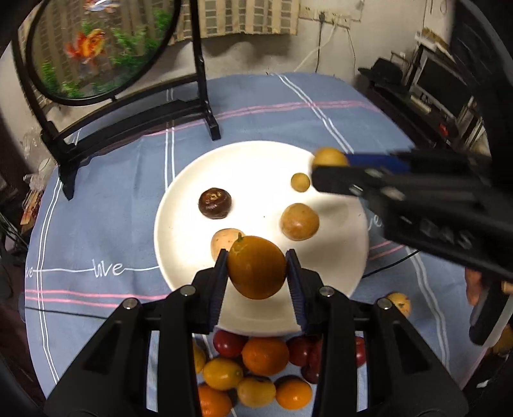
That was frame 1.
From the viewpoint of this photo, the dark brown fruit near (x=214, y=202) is twenty-three centimetres away.
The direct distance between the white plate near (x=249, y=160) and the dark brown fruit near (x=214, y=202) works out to nine centimetres.
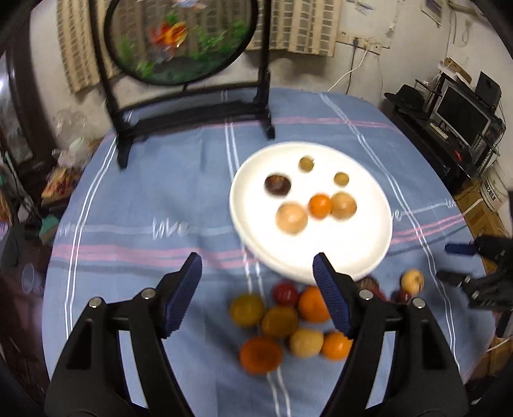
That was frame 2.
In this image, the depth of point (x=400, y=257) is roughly twenty-four centimetres.
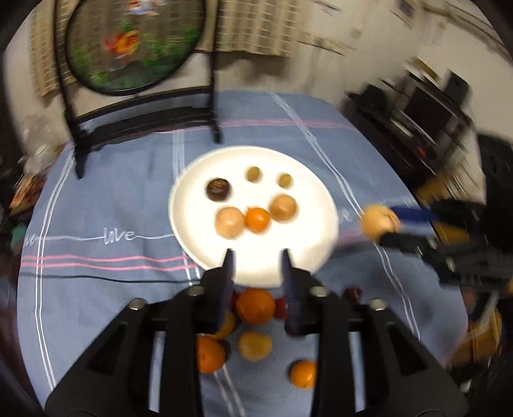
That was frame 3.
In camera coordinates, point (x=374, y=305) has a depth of six centimetres.
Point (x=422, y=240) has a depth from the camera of eleven centimetres.
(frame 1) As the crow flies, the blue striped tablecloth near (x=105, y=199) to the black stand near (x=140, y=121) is sixteen centimetres.
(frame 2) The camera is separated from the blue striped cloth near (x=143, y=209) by twenty-nine centimetres.
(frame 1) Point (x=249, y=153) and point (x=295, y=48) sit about ninety-two centimetres from each other.
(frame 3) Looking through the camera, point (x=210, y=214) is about twenty-nine centimetres away.
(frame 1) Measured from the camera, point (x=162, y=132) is thirty-five centimetres away.
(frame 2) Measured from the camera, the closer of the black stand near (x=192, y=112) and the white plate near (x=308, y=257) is the white plate.
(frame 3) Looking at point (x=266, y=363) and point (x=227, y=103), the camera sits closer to point (x=266, y=363).
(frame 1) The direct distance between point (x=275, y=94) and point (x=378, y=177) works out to forty-one centimetres.
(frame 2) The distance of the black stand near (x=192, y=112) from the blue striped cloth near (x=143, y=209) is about twenty-four centimetres.
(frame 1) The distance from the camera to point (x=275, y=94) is forty-one centimetres.
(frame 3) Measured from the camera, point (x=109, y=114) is forty-three centimetres away.
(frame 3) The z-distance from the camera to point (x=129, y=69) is twenty-six centimetres.
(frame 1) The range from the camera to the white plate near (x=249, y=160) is twenty-eight centimetres.
